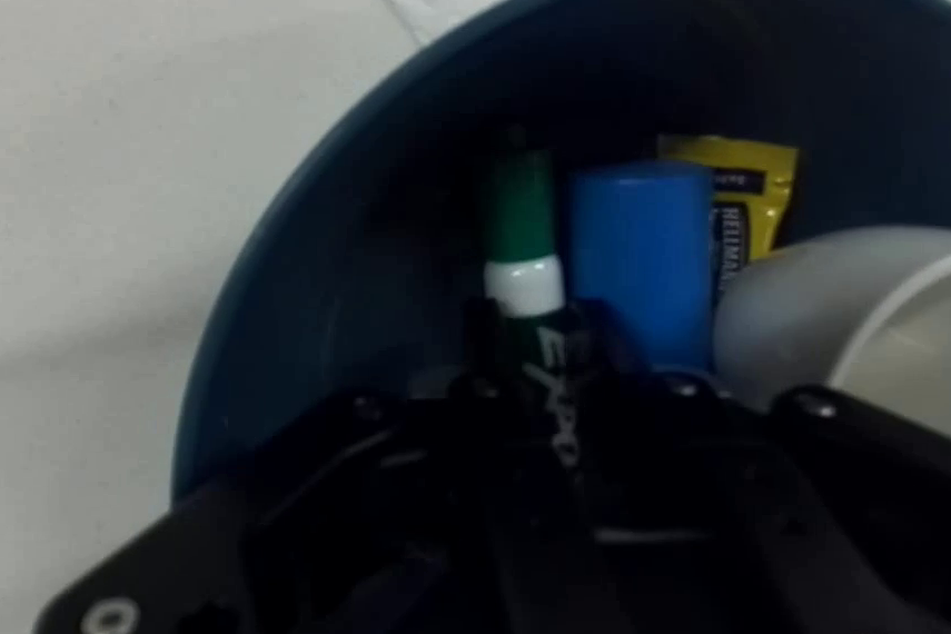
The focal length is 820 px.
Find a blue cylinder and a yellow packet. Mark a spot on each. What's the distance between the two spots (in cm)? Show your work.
Blue cylinder: pixel (637, 206), depth ≈ 14.8 cm
Yellow packet: pixel (751, 165), depth ≈ 16.6 cm
Gap across the image ≈ 3.0 cm
Depth gap = 16.6 − 14.8 = 1.8 cm
Distance = √(gap across the image² + depth gap²) = √(3.0² + 1.8²) = 3.5 cm
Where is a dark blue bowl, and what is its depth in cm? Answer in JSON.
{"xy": [370, 281], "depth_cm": 17.2}
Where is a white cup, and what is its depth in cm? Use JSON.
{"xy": [924, 317], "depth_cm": 15.2}
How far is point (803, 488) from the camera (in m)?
0.095
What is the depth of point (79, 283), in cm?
17.2
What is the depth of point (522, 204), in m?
0.151
